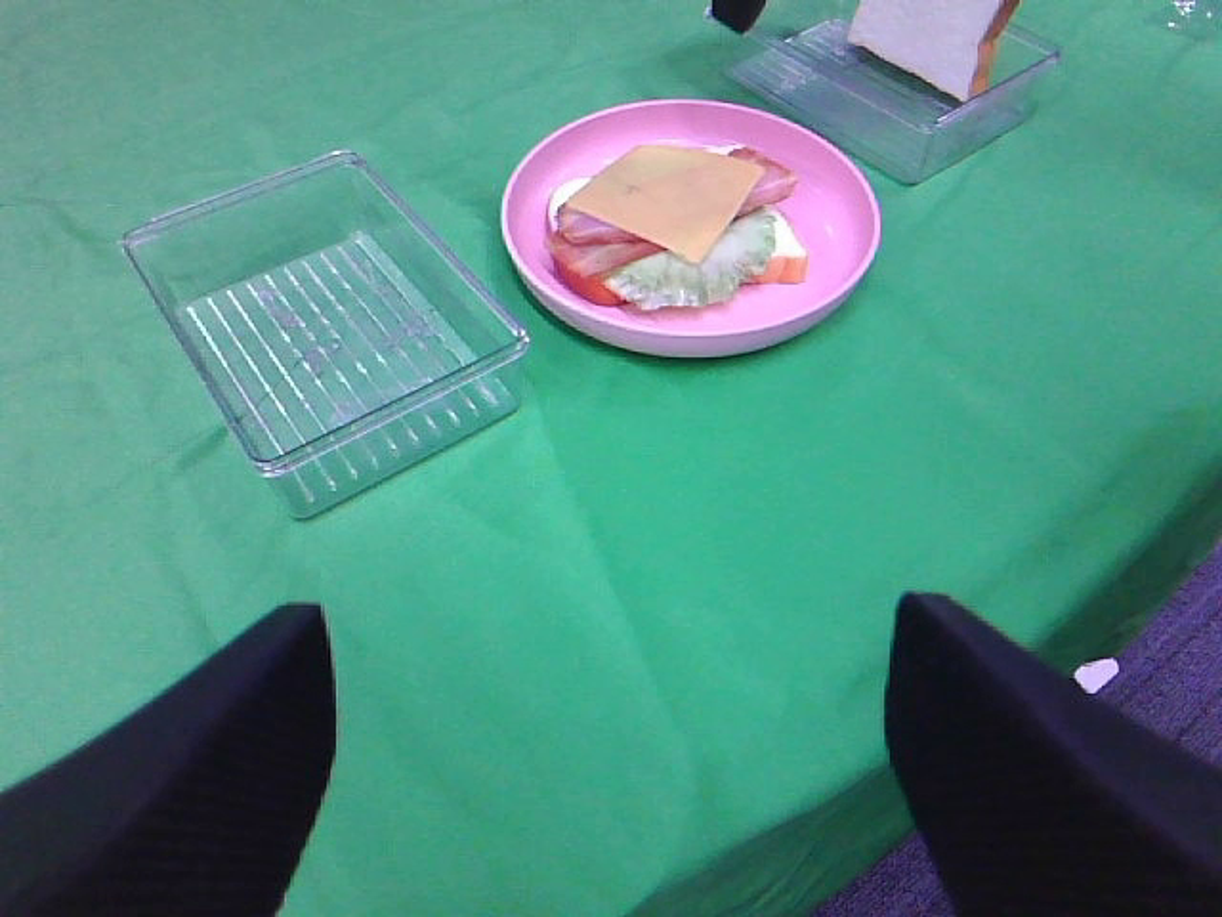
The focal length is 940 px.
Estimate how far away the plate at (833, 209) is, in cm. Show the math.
Real size ≈ 20.7 cm
Opposite edges: (503, 228), (879, 228)
Size in the image = 879 − 503 = 376 px
Distance = focal length × real size ÷ size in the image = 940 × 20.7 ÷ 376 = 51.8 cm
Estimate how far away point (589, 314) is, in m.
0.478
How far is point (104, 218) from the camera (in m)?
0.572
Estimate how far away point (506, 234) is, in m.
0.512
